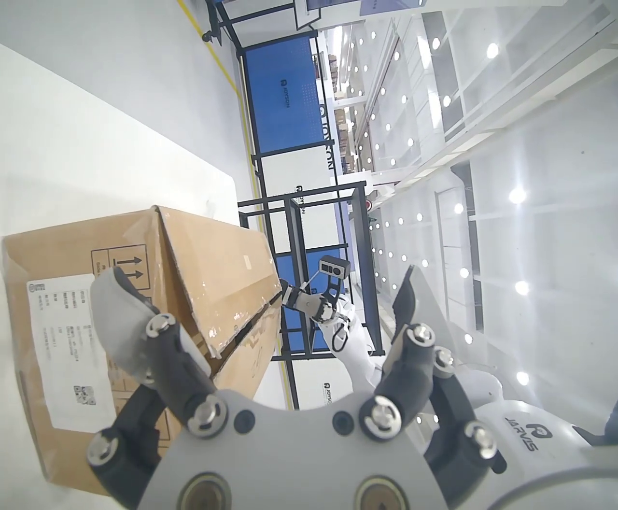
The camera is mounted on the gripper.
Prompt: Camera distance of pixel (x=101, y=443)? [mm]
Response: 65

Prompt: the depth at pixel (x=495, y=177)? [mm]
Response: 3909

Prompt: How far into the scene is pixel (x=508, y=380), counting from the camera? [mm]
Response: 3847

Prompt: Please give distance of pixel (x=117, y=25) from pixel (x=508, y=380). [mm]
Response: 6409

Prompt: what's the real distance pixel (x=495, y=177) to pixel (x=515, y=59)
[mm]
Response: 1774

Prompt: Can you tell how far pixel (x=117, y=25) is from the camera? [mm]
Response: 1007

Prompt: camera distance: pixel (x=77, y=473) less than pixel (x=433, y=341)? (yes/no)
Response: No.

